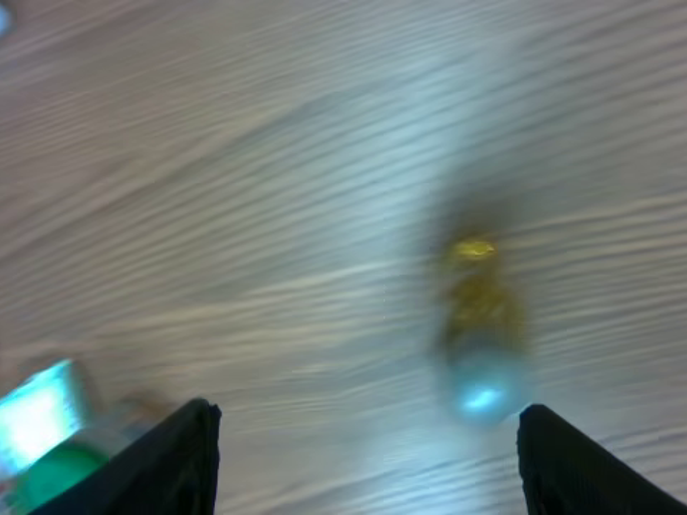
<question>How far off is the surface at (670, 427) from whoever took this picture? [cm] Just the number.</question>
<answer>30.6</answer>
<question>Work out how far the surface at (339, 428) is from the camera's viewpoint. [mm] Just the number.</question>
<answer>364</answer>
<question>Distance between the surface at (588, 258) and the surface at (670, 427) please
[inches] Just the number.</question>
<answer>5.3</answer>
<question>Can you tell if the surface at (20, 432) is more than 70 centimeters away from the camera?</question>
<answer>nope</answer>
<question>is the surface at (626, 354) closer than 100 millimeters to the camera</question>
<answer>nope</answer>
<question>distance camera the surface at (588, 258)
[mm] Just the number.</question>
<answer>299</answer>
